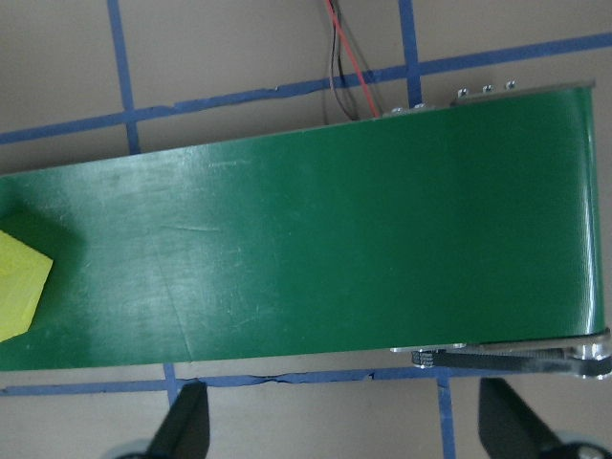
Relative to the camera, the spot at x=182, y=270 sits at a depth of 31.1cm.
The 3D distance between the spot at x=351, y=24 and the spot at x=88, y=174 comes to 22.6cm.
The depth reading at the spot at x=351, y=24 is 34.2cm.
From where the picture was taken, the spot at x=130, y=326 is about 32.0cm away.
